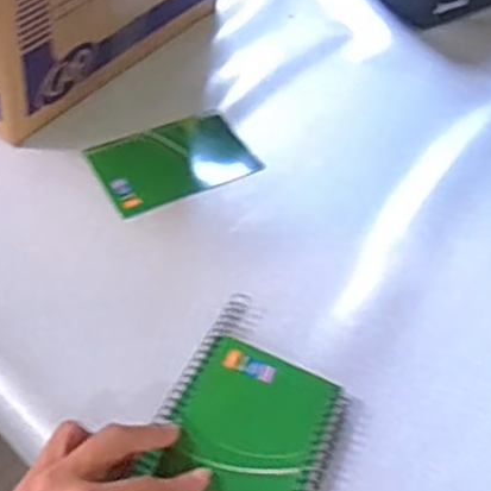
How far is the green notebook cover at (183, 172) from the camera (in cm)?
63.2
